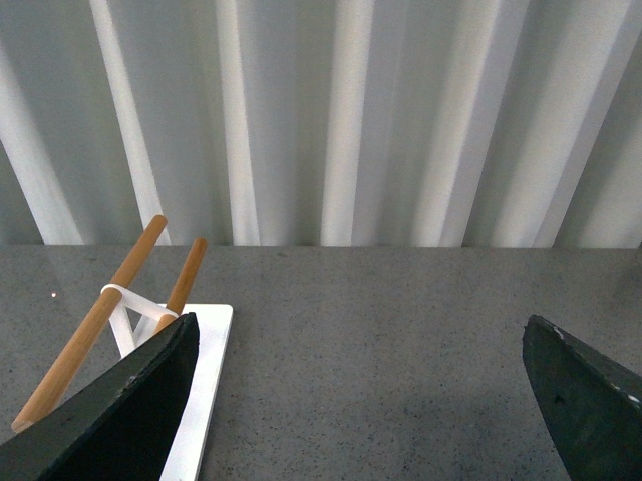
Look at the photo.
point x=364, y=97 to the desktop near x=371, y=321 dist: 30 cm
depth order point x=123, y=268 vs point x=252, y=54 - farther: point x=252, y=54
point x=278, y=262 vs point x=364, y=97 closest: point x=364, y=97
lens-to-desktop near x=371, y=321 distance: 51 cm
